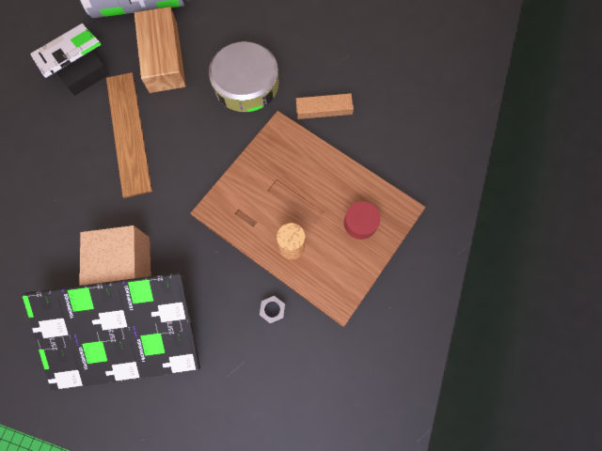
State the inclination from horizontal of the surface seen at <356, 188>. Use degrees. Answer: 0 deg
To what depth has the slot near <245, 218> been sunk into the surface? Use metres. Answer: 0.005 meters
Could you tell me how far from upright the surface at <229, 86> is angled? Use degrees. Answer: 89 deg
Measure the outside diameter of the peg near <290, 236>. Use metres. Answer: 0.029 meters
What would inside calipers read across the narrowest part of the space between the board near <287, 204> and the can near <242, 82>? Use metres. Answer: 0.017 meters
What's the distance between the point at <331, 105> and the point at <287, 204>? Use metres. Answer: 0.139 meters
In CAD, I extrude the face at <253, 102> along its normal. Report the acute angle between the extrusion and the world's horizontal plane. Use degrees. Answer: 1 deg
